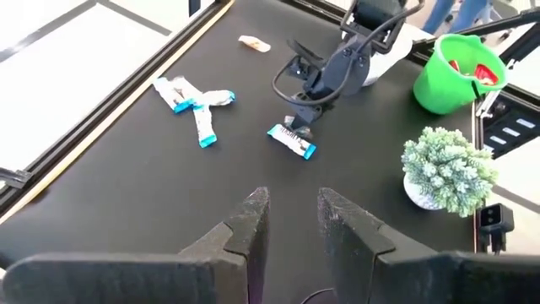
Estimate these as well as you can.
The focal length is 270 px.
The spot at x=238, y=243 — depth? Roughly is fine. 6 cm.
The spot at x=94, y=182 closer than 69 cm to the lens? Yes.
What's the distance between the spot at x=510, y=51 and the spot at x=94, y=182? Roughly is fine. 92 cm.
